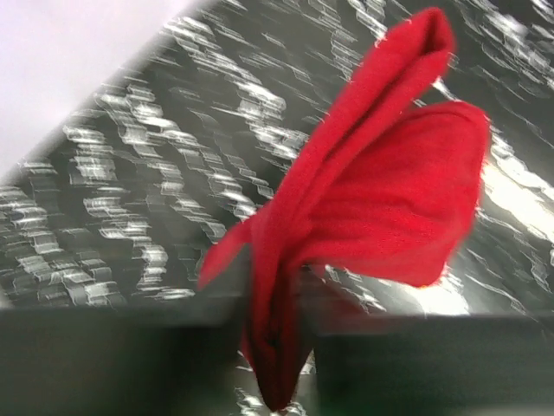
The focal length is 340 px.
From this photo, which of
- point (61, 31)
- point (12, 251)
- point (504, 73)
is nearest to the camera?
point (61, 31)

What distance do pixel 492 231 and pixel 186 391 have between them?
0.486 metres

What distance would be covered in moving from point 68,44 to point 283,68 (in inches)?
11.61

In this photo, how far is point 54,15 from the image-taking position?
0.406 m

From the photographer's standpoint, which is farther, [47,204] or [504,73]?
[47,204]

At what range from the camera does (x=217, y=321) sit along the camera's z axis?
0.081 metres

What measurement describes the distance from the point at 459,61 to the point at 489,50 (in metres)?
0.044

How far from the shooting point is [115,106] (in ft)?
1.791

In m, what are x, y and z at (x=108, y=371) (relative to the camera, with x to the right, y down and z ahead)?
(-0.019, 0.018, 0.037)

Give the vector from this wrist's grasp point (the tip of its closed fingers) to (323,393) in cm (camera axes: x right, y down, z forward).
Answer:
(1.4, 2.9, -6.1)

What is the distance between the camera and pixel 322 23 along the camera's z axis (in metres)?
0.512

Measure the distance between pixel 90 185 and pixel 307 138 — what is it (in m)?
0.352

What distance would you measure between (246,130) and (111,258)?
28.5cm

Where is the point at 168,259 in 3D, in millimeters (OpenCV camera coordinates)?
(-164, 72, 502)

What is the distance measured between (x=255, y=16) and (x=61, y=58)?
0.945 feet

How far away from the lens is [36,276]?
0.529 m

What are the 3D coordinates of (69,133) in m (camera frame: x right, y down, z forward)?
(-0.344, -0.129, 0.551)

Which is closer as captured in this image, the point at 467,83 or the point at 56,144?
the point at 467,83

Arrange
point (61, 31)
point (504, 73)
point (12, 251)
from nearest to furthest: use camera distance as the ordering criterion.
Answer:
point (61, 31), point (504, 73), point (12, 251)

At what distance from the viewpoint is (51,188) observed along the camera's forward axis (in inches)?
21.43

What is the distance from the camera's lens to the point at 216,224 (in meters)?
0.498

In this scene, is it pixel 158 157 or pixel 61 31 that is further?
pixel 158 157

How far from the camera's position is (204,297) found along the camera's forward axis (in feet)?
0.289

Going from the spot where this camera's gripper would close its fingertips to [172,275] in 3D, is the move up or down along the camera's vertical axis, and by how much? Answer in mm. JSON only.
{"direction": "down", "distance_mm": 75}

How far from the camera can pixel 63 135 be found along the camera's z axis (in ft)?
1.814

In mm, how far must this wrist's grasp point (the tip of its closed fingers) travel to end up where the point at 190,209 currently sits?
380

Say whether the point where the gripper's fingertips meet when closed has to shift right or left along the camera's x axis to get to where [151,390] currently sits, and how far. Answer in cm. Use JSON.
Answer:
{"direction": "left", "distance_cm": 1.7}
